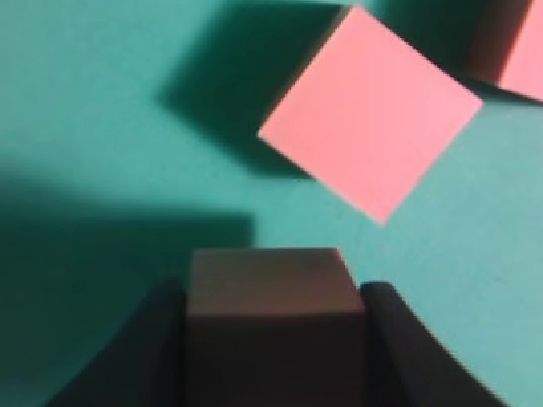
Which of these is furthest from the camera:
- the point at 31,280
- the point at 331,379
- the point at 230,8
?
the point at 31,280

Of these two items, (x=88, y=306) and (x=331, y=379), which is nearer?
(x=331, y=379)

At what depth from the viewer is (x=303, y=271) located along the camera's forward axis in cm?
12.2

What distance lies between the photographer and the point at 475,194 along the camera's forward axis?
15.5 centimetres

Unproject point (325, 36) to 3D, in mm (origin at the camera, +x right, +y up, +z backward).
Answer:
(11, 34, -131)

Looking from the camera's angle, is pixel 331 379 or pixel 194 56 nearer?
pixel 331 379

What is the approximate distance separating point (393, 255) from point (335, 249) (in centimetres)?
3.3

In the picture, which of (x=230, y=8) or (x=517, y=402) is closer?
(x=230, y=8)

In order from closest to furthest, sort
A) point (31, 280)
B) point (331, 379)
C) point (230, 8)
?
point (331, 379) < point (230, 8) < point (31, 280)

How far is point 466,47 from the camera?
146mm

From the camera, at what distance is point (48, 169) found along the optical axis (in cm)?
15.8

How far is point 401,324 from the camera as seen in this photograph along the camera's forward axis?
101mm

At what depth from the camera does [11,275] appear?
16.6 centimetres

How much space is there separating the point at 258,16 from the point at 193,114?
28mm

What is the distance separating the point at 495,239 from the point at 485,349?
1.12 inches

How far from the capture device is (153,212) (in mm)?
160

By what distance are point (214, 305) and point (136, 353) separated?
0.061ft

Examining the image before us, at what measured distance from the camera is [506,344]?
166 mm

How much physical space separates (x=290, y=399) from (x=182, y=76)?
7.8 centimetres

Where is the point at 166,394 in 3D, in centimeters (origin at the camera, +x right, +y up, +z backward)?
(-1.6, -2.8, -10.1)

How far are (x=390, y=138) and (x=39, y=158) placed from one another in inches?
3.37

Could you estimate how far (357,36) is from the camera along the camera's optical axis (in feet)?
0.388

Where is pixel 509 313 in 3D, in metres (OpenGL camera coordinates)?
(0.058, -0.027, -0.163)
